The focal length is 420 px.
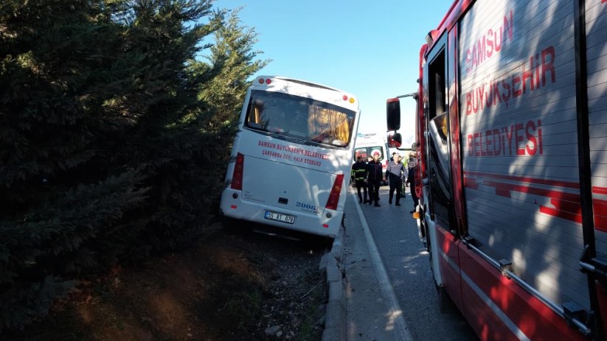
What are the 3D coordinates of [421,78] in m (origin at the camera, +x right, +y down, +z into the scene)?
(1.52, -1.19, 5.43)

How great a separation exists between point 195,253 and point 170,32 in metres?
2.88

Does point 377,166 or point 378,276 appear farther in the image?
point 377,166

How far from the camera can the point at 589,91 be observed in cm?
170

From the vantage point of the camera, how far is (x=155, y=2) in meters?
4.79

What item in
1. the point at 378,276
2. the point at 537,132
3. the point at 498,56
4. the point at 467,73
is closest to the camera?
the point at 537,132

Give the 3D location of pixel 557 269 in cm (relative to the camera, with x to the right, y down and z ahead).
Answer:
(123, 48, 203)

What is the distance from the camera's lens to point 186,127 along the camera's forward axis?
4.85m

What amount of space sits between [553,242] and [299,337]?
3052mm

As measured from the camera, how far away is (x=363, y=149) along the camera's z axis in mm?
25891

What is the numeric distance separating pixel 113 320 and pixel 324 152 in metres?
5.04

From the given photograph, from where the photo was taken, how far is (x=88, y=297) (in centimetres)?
365

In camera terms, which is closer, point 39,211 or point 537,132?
point 537,132

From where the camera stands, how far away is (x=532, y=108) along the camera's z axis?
7.14 ft

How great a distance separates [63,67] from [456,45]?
3003 mm

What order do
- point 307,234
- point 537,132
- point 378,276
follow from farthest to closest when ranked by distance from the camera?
point 307,234
point 378,276
point 537,132

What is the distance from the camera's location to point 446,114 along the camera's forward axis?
3756 millimetres

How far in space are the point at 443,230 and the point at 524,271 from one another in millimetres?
1857

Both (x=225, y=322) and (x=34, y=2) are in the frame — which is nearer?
(x=34, y=2)

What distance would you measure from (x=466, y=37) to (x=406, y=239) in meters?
6.54

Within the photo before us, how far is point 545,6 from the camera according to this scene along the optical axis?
2.02 m

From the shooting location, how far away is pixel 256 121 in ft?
26.2

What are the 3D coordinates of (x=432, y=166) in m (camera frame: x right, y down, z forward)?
(1.40, -0.05, 4.55)
